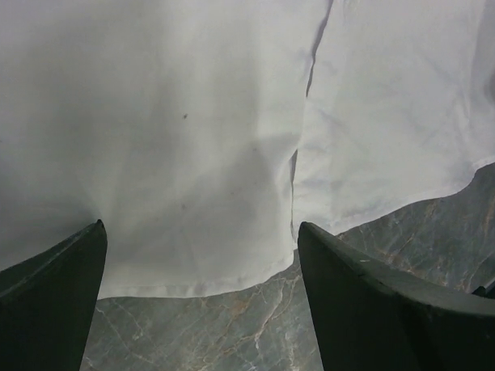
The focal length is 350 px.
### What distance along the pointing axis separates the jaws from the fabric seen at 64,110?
3.1 cm

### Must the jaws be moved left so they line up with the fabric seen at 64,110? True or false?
true

